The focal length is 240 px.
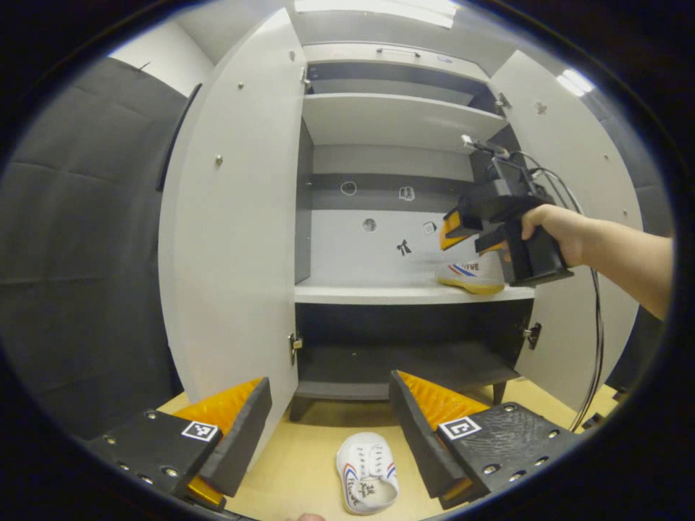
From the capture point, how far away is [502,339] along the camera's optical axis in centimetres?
42.6

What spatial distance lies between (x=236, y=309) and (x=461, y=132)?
681 millimetres

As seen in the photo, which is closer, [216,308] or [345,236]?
[216,308]

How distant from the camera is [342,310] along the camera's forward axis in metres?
0.592

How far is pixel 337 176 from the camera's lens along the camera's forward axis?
606 millimetres

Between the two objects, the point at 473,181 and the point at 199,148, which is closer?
the point at 199,148

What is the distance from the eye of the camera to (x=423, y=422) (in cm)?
7.8

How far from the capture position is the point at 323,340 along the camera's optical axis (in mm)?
556

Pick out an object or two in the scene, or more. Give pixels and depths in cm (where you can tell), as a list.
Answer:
- cable (599, 340)
- wooden floor (307, 463)
- shelf (371, 293): 36.1 cm

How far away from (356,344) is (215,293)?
1.520 feet

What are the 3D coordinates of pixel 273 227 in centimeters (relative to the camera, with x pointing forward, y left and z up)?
(27.1, 9.1, 4.6)

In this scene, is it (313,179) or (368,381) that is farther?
(313,179)

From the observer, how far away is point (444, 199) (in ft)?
1.998

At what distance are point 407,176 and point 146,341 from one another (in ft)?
3.453

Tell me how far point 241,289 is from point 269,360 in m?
0.124

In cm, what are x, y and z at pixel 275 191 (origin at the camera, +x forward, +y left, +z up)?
(27.4, 9.1, 10.1)

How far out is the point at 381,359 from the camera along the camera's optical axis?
45.3cm

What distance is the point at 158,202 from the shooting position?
0.631 m
